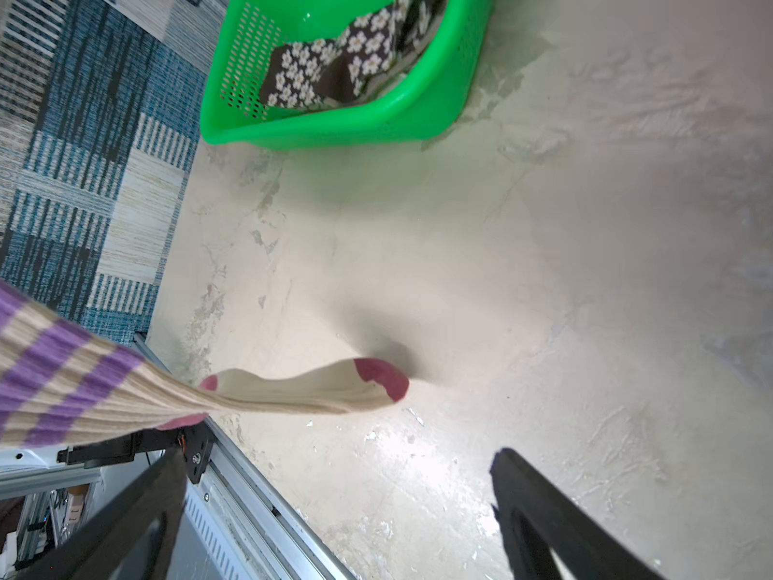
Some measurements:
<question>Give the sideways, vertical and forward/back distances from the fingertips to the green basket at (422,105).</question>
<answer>0.063 m right, 0.092 m up, 0.223 m forward</answer>
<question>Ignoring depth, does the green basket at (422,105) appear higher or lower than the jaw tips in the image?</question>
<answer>higher</answer>
